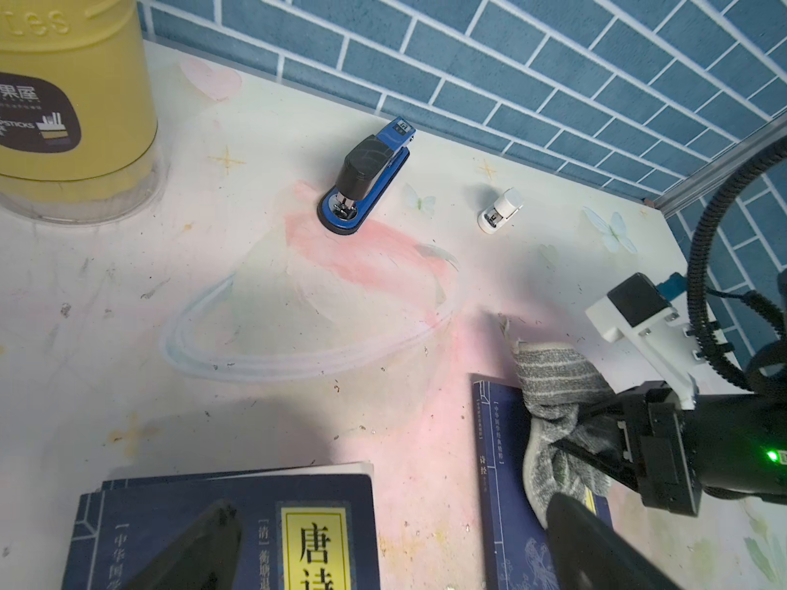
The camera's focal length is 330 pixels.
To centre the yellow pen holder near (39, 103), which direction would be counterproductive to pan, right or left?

right

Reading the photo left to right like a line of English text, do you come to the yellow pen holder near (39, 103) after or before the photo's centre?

before

